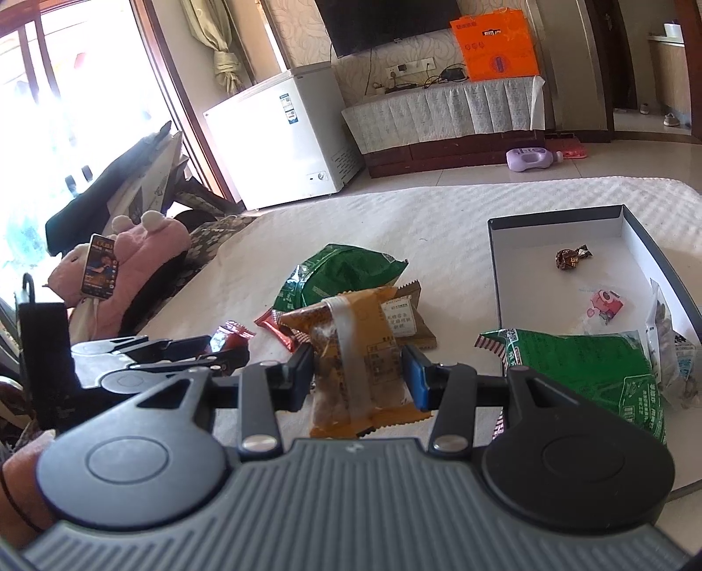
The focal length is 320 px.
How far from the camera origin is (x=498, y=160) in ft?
5.682

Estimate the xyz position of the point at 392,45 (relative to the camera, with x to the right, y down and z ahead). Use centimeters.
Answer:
(25.6, -154.6, 186.2)

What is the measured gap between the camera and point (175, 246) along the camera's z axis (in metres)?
0.630

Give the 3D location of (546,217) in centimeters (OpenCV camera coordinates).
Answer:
(21.2, -5.7, 31.4)

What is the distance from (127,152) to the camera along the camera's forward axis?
99.0cm

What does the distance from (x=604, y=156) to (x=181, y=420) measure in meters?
2.216

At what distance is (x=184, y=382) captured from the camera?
2.93 inches

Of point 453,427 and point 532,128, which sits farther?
point 532,128

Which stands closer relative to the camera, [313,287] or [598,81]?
[313,287]

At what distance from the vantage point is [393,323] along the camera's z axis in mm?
280

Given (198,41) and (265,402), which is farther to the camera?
(198,41)

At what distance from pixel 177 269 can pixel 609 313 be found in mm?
753

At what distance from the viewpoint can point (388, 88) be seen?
6.855 ft

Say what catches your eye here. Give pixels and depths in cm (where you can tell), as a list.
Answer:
- clear bag (671, 346)
- phone (101, 272): 51.7 cm
- pink sweet (605, 305): 22.2 cm
- grey box (498, 261)
- yellow-brown snack bag (356, 352): 12.2 cm
- wrapped candy (570, 258): 27.7 cm

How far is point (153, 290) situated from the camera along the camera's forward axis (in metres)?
0.578

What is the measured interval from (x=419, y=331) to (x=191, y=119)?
8.326 ft

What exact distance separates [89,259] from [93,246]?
40mm

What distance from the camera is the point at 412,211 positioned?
1.669ft
